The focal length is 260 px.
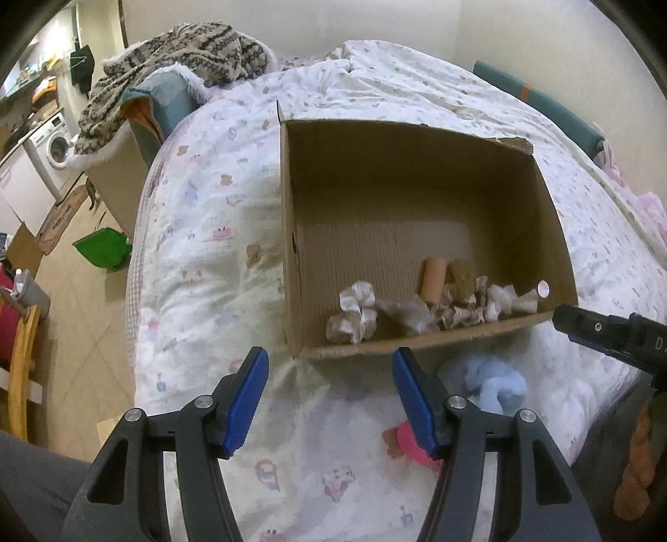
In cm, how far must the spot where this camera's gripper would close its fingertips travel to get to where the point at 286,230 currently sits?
8.1

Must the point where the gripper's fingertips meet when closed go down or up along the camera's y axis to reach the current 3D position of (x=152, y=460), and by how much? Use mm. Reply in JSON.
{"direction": "down", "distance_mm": 20}

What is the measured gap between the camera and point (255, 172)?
1.202 ft

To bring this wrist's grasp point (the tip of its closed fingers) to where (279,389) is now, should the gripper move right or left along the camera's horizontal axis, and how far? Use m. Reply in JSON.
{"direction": "left", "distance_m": 0.042}

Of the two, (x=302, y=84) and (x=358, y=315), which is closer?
(x=358, y=315)

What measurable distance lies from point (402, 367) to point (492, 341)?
202 millimetres

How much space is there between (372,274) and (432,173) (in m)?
0.14

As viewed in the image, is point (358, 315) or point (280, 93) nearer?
point (358, 315)

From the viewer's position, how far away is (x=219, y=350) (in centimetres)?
21.4

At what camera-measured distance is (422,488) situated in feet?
0.51

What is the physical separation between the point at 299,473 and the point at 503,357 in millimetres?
229

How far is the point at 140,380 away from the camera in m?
0.19

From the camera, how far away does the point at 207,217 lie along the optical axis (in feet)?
0.98

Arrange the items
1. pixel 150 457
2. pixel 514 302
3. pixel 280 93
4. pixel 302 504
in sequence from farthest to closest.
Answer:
pixel 280 93 > pixel 514 302 > pixel 302 504 > pixel 150 457

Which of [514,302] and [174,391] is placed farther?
[514,302]

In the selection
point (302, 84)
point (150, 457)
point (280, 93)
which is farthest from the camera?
point (302, 84)

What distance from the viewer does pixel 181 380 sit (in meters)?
0.20

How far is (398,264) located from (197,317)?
0.709 ft

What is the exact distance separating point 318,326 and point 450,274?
15.8cm

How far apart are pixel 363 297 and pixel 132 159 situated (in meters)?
0.70

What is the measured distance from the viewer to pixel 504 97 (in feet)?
2.31

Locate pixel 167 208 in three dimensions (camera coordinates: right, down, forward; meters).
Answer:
(-0.216, -0.100, 0.282)

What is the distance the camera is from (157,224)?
0.28 meters

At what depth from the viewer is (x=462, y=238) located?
28.0 centimetres

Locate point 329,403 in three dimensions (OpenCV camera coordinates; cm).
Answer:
(0.0, 10.1, 19.9)

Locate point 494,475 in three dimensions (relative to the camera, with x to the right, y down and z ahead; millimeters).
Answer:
(150, 175, 148)

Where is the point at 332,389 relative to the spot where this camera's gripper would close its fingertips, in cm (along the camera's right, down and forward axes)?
(0.3, 5.5, 7.4)
